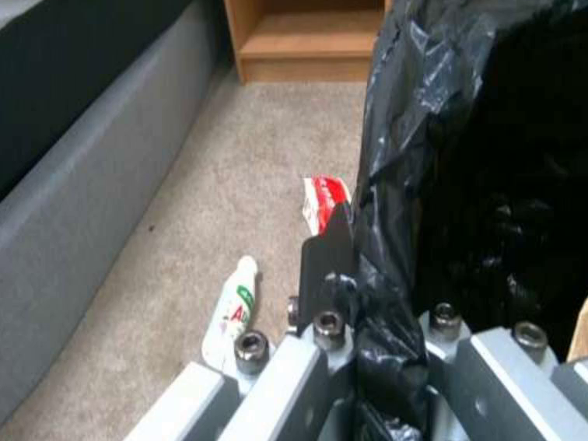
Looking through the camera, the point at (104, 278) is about 64.7cm away.
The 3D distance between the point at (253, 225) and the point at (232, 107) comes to 33.9cm.
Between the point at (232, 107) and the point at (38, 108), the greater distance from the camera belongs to the point at (232, 107).
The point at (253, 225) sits 68.2cm from the camera.
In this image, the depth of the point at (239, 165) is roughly 79.5cm.
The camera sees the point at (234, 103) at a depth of 94.3cm.
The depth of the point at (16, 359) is 50.6cm.
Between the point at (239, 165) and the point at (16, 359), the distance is 44.6cm.
